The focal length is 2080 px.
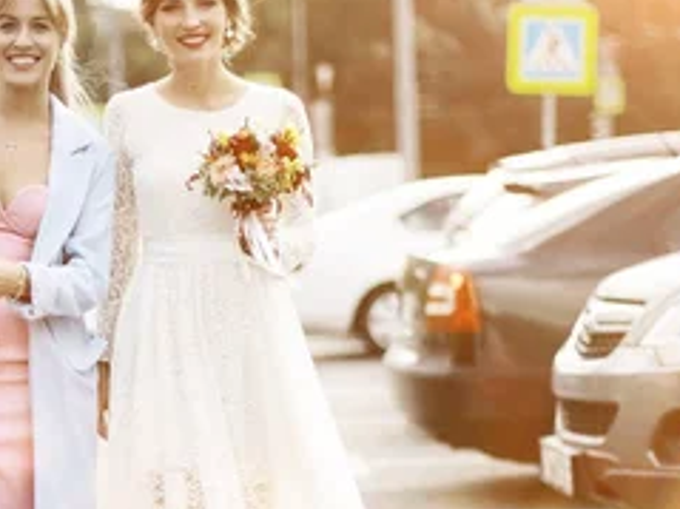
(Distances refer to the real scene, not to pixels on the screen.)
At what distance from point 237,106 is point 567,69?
51.7 ft

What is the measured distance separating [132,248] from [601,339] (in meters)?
3.27

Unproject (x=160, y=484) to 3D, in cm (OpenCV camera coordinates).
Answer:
(-41, 53, 477)

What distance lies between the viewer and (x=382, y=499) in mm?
10493

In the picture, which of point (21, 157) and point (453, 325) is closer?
point (21, 157)

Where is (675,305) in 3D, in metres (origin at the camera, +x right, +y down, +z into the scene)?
(1.15, 0.18, 7.30)

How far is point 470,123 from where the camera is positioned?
64.8 meters

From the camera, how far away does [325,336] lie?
18951 millimetres

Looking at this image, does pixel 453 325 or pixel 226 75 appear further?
pixel 453 325

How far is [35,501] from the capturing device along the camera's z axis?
15.4ft

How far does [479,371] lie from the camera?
31.4 feet

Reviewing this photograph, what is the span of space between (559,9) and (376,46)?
47428 millimetres

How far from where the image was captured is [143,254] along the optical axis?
16.0 feet

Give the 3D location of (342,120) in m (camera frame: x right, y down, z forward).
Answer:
(0.08, -4.37, 68.82)

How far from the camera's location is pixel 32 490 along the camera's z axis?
4746 mm

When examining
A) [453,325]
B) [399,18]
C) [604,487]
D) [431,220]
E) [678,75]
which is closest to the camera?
[604,487]

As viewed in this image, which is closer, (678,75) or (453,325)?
(453,325)

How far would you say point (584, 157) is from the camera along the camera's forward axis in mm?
11022

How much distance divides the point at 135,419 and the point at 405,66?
88.9 feet

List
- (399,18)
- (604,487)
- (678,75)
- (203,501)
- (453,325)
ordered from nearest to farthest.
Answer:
(203,501), (604,487), (453,325), (399,18), (678,75)

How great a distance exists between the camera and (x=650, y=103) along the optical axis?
192 ft

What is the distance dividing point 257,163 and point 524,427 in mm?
5111

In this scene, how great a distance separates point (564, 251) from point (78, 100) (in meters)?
4.88
